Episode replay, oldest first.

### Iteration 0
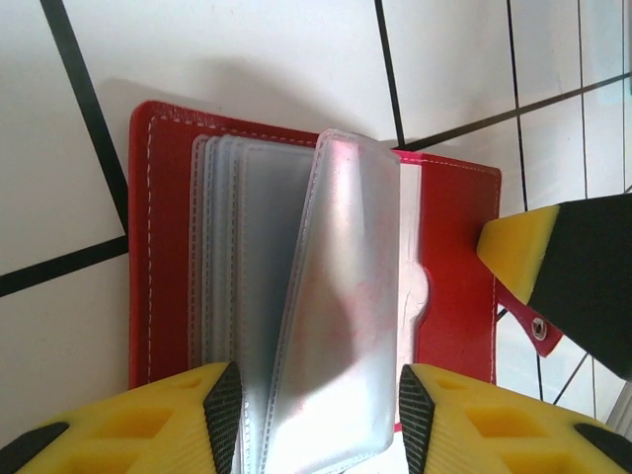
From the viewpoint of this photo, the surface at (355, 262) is 108 millimeters away.

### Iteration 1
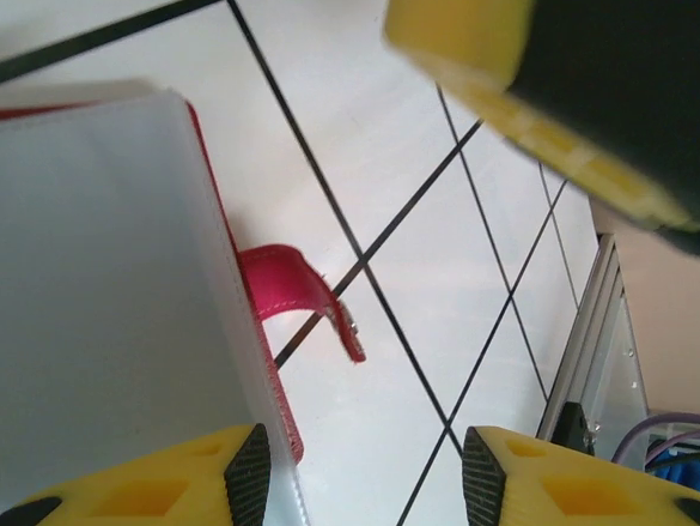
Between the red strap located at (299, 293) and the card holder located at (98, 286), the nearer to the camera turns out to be the card holder.

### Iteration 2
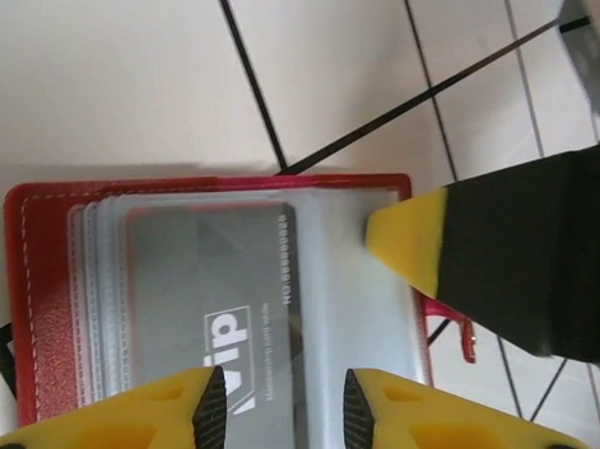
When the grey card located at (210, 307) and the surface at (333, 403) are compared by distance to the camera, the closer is the grey card located at (210, 307).

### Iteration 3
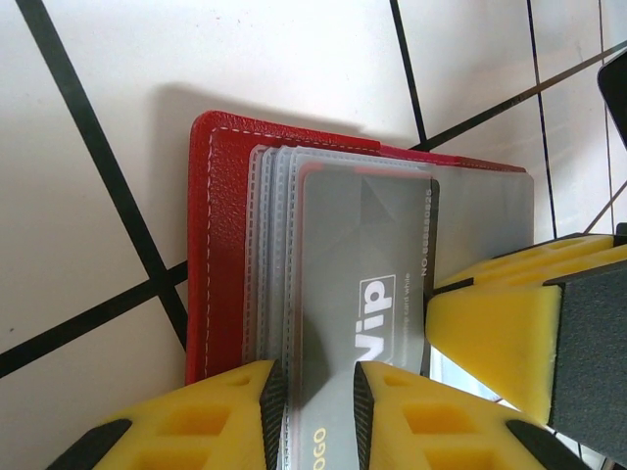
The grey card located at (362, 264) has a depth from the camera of 103 millimeters.
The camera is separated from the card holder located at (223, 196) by 81 millimeters.
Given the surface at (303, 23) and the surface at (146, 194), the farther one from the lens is the surface at (303, 23).
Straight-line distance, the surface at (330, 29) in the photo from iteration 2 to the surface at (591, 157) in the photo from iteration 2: 100 millimeters.
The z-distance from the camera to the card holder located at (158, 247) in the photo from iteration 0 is 89 millimeters.
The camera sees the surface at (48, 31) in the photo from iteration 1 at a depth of 107 millimeters.
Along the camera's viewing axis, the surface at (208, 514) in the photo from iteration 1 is 62 millimeters out.
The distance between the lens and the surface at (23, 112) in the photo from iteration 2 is 116 millimeters.
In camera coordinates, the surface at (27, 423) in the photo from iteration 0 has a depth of 78 millimeters.
